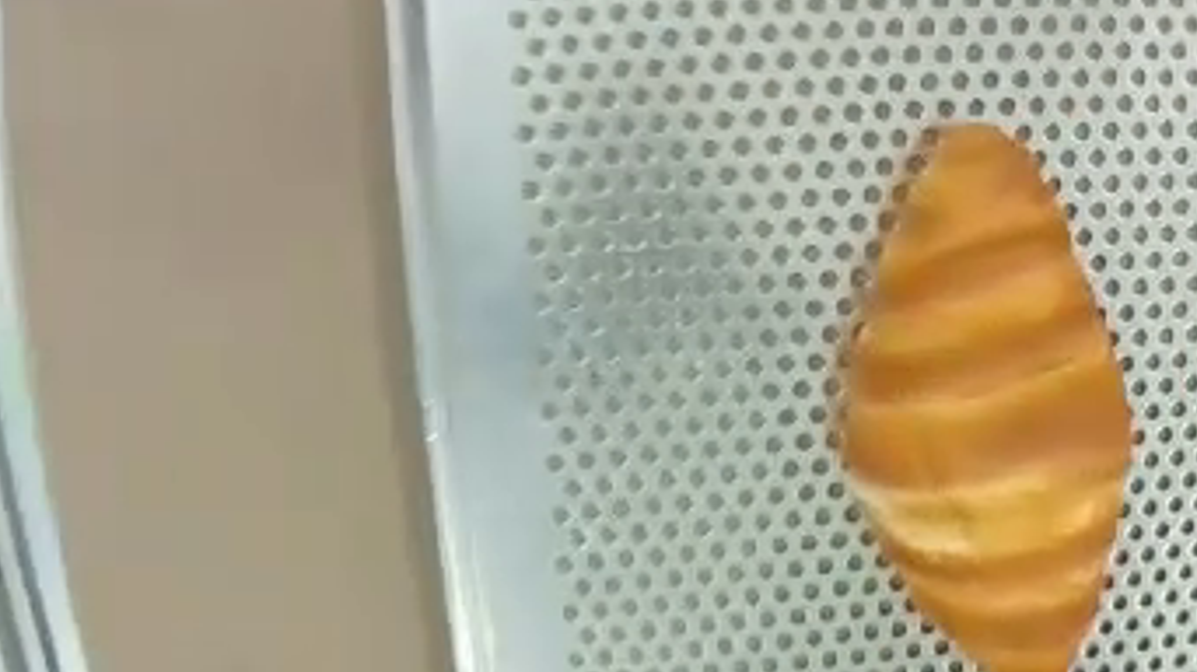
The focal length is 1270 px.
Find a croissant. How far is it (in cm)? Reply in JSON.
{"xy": [985, 414], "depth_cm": 28.6}
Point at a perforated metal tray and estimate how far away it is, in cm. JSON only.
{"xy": [673, 75], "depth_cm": 30.4}
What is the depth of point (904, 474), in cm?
29.6
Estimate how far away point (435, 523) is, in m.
0.33
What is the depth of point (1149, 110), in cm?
31.8
